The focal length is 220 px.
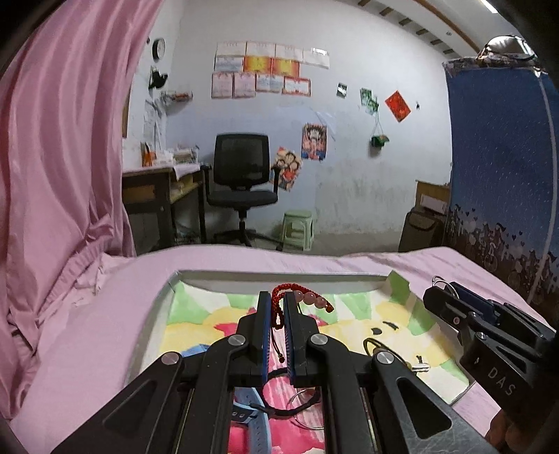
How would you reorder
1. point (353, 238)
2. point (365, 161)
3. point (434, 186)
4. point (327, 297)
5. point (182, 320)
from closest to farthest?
point (182, 320) → point (327, 297) → point (434, 186) → point (365, 161) → point (353, 238)

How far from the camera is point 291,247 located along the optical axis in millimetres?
1888

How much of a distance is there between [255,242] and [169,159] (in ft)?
3.349

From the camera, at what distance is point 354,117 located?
6.059 ft

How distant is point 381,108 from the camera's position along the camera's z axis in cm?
184.2

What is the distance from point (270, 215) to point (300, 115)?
1021 mm

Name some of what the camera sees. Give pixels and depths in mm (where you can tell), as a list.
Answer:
- colourful tray (164, 307): 214 mm
- red cord bracelet (305, 297)
- pink curtain (52, 175)
- black office chair (241, 182): 1696 mm
- green stool (297, 227): 1847 mm
- desk (154, 189): 731 mm

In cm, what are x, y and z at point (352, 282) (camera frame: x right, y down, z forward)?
(12.3, 6.4, 32.7)

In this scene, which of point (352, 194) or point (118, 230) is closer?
point (118, 230)

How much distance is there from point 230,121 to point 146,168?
128.5 centimetres

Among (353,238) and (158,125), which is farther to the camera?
(353,238)

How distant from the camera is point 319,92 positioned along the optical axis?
1704 mm

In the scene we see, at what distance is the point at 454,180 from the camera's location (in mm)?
957

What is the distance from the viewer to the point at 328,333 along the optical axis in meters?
0.234

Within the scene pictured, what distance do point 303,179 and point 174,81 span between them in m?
1.619

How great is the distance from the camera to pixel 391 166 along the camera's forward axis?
2095 mm

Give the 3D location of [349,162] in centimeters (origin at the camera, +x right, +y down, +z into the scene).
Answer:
(75.6, -83.0, 200.3)

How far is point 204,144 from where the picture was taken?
1707 mm
